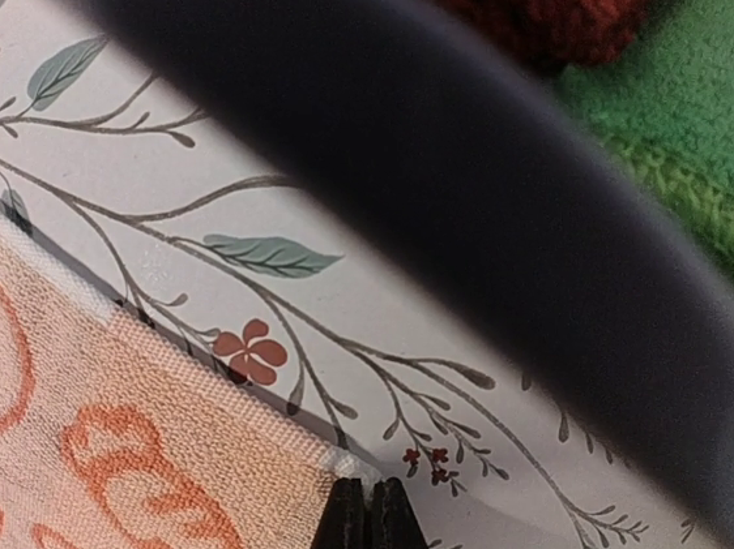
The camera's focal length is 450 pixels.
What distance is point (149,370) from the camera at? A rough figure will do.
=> ~4 inches
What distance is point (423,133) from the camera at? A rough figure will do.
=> ~3 inches
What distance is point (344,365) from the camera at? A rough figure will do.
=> ~4 inches
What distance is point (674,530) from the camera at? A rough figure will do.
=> ~4 inches
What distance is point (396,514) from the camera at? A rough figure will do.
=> ~3 inches
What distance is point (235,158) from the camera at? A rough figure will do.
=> ~4 inches
